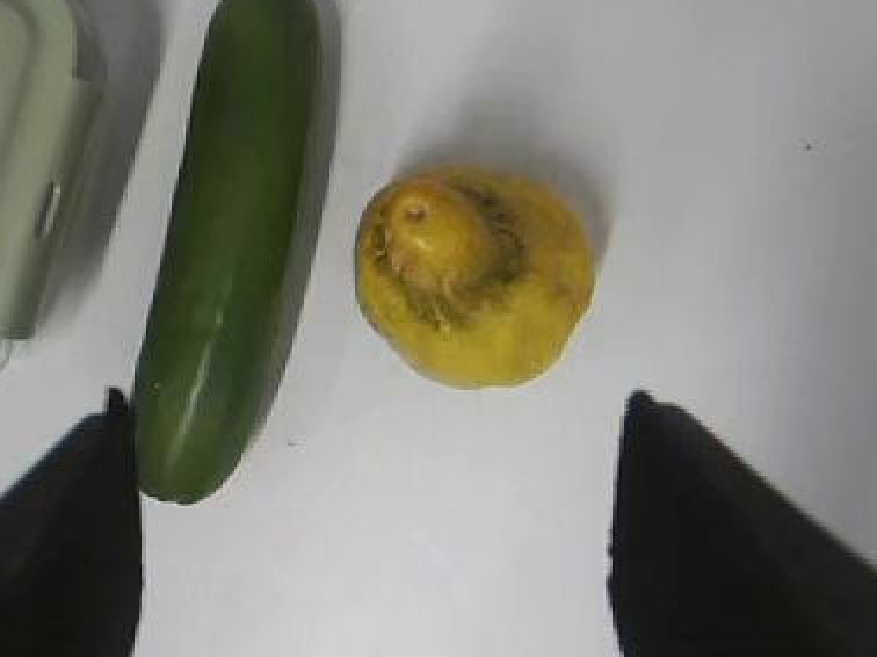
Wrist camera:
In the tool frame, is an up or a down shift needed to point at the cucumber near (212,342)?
down

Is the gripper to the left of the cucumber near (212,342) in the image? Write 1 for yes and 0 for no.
0

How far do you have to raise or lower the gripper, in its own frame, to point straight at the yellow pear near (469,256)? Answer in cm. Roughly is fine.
6 centimetres down

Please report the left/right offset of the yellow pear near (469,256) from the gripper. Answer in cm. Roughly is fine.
3 centimetres to the right

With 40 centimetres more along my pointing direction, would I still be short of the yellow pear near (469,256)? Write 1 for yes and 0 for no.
0

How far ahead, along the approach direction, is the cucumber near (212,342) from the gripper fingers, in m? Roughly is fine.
0.22 metres

